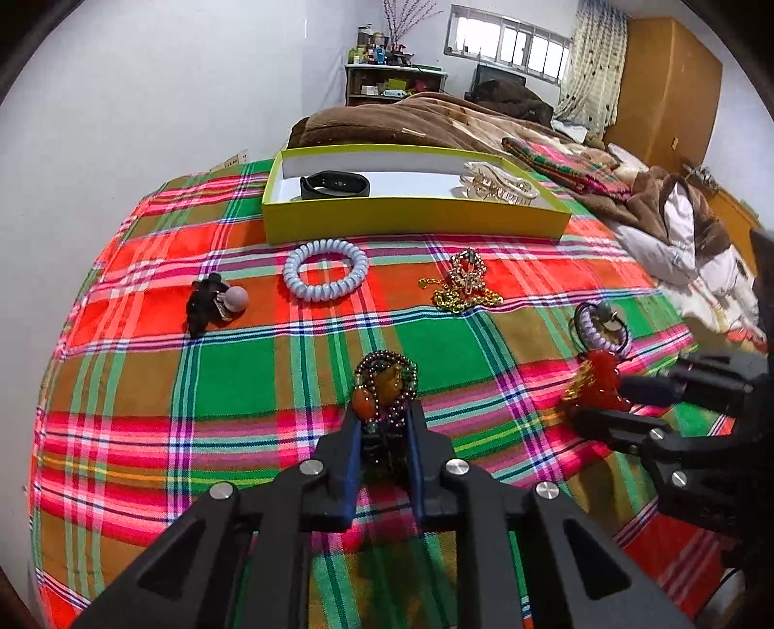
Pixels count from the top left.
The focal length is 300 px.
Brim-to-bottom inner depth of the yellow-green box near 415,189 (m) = 0.031
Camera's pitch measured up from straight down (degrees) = 43
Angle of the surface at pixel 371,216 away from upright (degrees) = 0
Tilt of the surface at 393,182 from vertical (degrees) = 90
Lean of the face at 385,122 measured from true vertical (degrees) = 79
